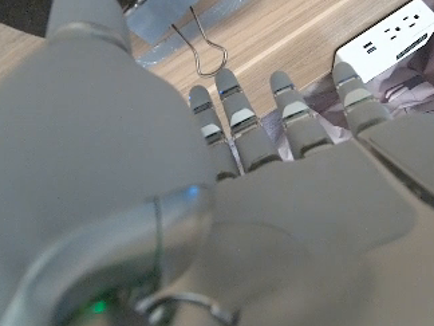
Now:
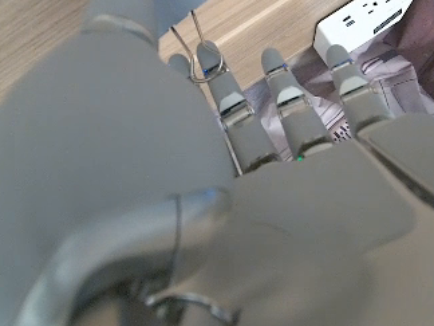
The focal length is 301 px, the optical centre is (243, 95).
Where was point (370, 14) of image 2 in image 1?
[393, 39]
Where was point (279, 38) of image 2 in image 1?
[296, 66]
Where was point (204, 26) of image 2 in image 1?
[217, 60]
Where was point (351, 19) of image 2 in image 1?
[372, 45]
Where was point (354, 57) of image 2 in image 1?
[376, 82]
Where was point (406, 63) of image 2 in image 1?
out of view
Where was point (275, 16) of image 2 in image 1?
[291, 46]
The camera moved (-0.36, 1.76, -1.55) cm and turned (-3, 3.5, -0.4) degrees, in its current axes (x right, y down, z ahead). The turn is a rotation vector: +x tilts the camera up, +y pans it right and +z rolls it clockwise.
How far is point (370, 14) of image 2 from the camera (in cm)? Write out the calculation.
Same point in image 1: (393, 39)
Lens distortion: small, but non-square pixels can throw off triangulation
Depth ≈ 43.2 cm
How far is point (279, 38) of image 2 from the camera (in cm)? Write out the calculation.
Same point in image 1: (296, 66)
Lens distortion: small, but non-square pixels can throw off triangulation
Depth ≈ 41.8 cm
